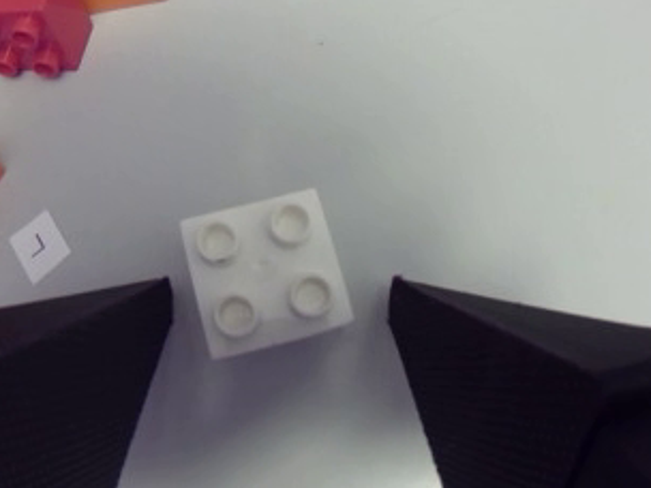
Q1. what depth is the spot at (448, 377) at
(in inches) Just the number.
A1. 3.4

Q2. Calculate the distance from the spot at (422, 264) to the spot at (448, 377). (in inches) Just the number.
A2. 1.7

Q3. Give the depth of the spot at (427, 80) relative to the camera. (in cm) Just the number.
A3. 13.9

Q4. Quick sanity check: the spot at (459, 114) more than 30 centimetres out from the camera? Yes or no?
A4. No.

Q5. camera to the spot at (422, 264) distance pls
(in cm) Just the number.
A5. 12.6

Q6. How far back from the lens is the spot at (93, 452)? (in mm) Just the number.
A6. 75

